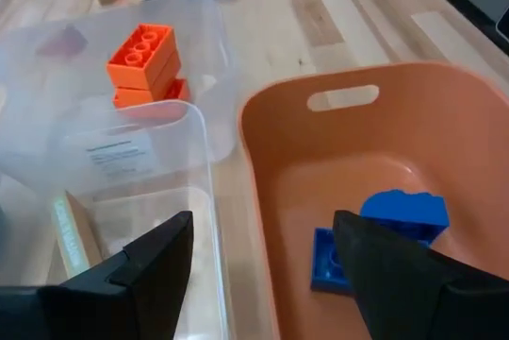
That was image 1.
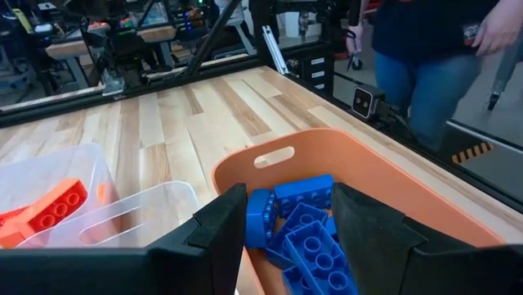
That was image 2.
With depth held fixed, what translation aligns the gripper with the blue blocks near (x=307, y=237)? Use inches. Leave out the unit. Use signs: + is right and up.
1.0, -3.4
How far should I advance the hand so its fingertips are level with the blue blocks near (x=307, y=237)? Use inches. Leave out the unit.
3.2
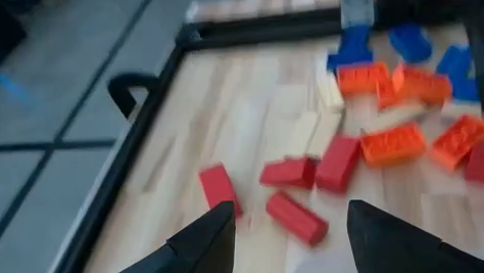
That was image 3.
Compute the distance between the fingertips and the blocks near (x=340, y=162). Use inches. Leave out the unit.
10.1
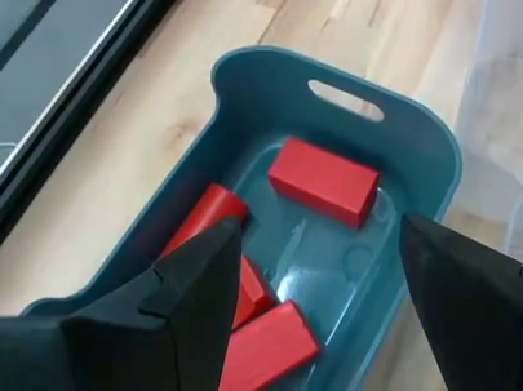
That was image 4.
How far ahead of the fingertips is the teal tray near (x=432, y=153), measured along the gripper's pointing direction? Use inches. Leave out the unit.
4.0
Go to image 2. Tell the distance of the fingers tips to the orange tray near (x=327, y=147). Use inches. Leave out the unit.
7.5
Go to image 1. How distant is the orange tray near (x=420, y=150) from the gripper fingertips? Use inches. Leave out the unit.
6.5
